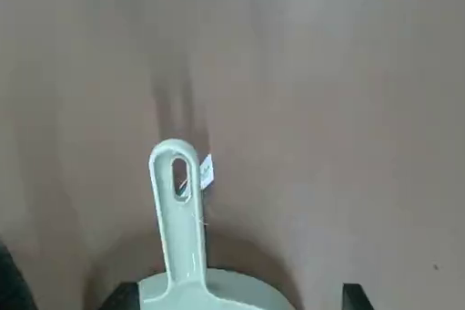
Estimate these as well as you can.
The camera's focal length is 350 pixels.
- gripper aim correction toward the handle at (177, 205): 53 mm left, 17 mm up
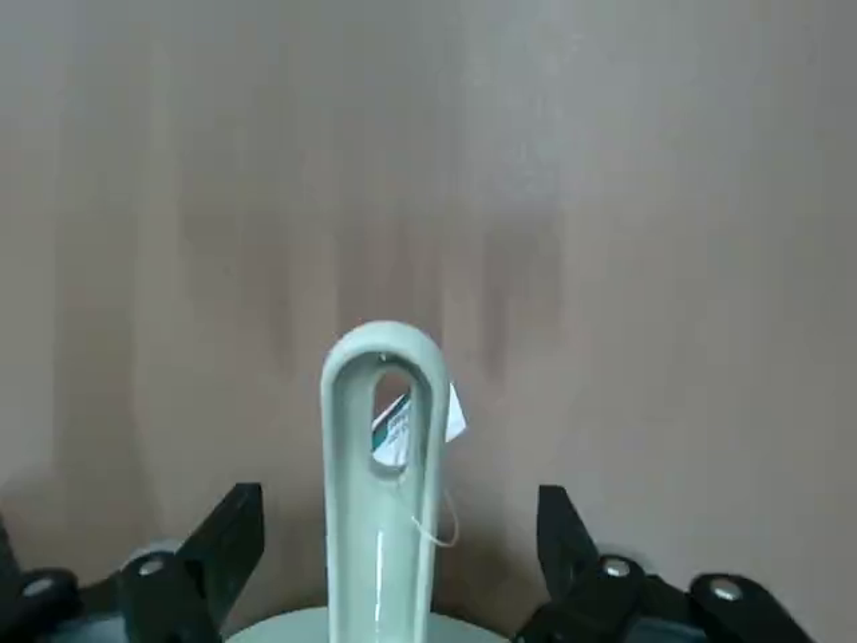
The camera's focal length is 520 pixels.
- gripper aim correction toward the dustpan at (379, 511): 7 mm left, 3 mm down
